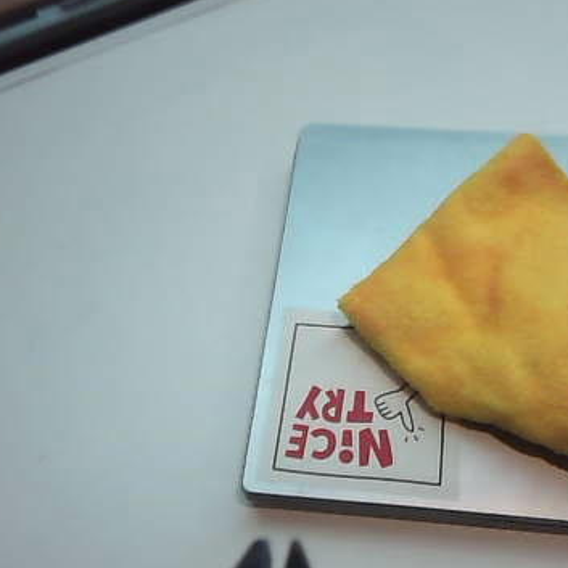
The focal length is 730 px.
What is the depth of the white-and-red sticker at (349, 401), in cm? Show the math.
True size ≈ 7.1 cm
Opposite edges: (281, 394), (428, 409)
Size in pixels = √((428 − 281)² + (409 − 394)²) = 148 px
Depth = focal length × true size / size in pixels = 730 × 7.1 / 148 = 35.0 cm
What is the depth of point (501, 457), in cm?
33.2
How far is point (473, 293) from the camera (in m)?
0.348
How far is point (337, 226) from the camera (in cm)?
40.2
